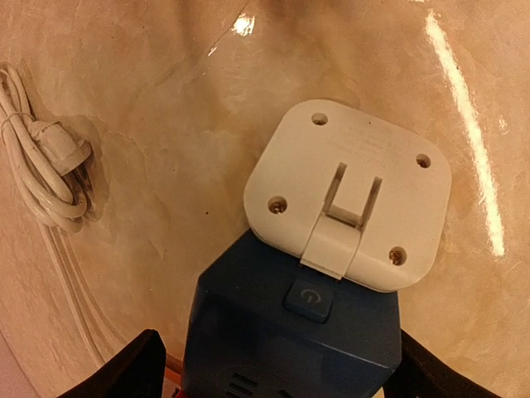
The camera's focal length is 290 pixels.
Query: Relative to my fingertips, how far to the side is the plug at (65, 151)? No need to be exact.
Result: The lateral offset of the plug at (65, 151) from the gripper fingertips is 5 in to the left.
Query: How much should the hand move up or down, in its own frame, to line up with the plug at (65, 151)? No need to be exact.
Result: Measured in the wrist cam image, the plug at (65, 151)'s vertical distance from the end effector's aim line is 2 in up.
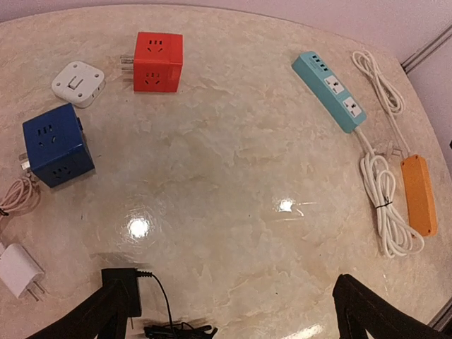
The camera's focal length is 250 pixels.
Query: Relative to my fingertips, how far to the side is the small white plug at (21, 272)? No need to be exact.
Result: The lateral offset of the small white plug at (21, 272) from the gripper fingertips is 8 in to the left.
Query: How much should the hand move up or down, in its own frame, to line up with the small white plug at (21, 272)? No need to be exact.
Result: Measured in the wrist cam image, the small white plug at (21, 272)'s vertical distance from the end effector's aim line is 3 in down.
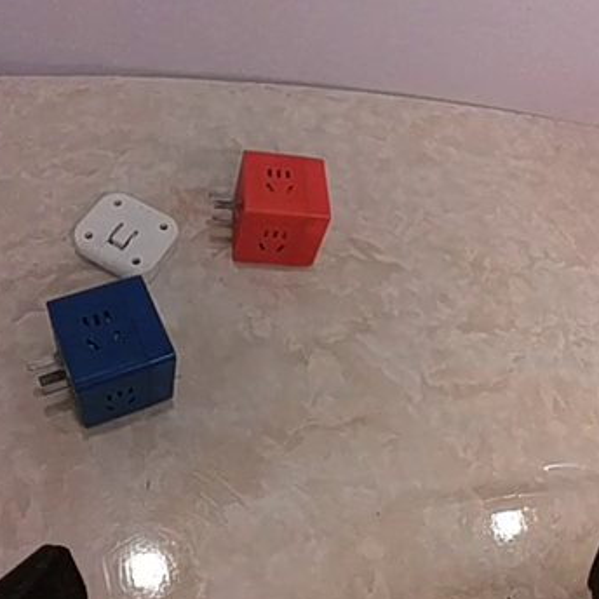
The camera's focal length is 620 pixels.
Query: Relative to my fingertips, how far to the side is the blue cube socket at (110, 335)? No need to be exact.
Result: The lateral offset of the blue cube socket at (110, 335) from the gripper fingertips is 5 in to the left.
